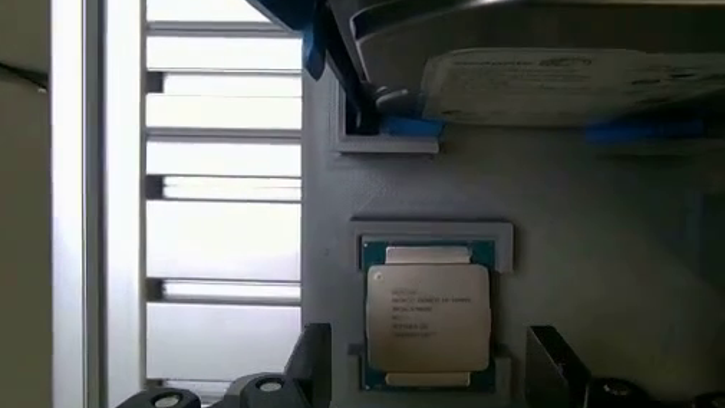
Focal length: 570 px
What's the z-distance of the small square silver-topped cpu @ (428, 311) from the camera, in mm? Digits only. 190
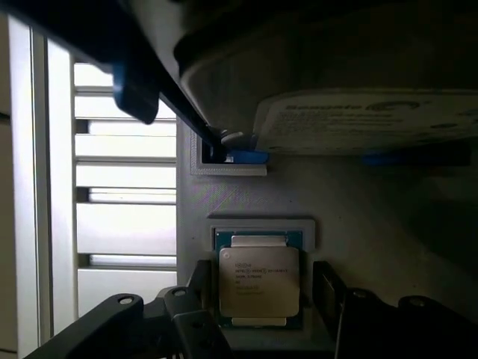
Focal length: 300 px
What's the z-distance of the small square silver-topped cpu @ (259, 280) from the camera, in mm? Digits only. 150
